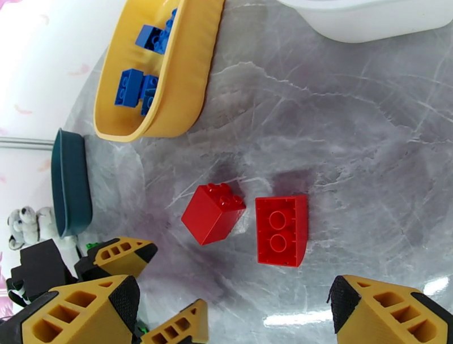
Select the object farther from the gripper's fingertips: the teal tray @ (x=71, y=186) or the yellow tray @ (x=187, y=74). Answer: the teal tray
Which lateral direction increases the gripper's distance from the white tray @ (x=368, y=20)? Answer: left
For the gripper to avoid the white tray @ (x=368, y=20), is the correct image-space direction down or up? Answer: down
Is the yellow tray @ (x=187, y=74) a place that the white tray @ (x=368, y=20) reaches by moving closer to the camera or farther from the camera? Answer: farther
